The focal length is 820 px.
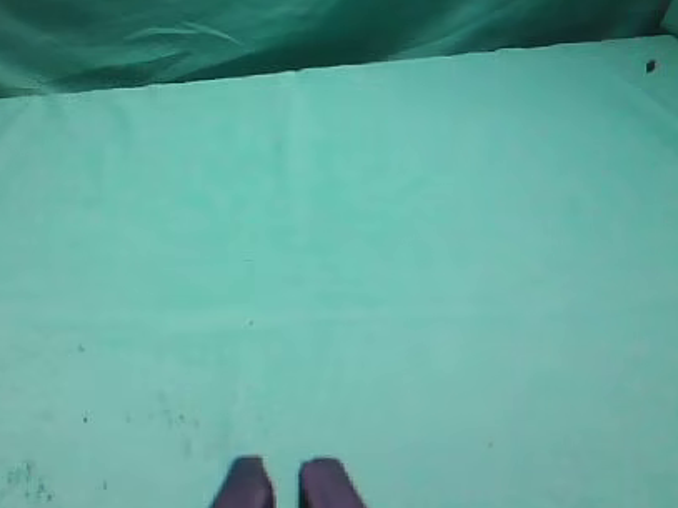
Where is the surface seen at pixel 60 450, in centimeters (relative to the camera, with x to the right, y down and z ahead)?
(-11.9, 8.4, 34.1)

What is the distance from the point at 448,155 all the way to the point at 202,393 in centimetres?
24.8

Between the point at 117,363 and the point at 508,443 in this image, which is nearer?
the point at 508,443

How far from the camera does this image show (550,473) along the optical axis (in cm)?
31.1

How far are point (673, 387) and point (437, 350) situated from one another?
97 mm

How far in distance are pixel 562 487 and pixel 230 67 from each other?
51.2 centimetres

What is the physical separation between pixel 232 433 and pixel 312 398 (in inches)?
1.51

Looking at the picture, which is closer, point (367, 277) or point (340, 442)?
point (340, 442)

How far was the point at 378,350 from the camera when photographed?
380mm

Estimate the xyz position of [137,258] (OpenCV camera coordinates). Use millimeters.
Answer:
(-117, 3, 467)

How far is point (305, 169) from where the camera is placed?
541 millimetres

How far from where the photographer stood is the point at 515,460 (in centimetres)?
31.8

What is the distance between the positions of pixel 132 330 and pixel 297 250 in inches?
4.07

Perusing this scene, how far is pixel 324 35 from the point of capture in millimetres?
689

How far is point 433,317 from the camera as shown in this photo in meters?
0.40

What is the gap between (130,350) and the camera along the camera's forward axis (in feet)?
1.30

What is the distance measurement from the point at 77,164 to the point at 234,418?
0.31m

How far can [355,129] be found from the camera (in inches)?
22.96

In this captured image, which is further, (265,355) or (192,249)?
(192,249)

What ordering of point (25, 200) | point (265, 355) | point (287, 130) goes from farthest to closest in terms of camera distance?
point (287, 130)
point (25, 200)
point (265, 355)

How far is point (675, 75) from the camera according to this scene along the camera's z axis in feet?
1.96

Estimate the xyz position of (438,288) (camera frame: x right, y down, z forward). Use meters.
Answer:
(0.050, 0.018, 0.415)

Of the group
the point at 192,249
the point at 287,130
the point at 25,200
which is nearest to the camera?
the point at 192,249
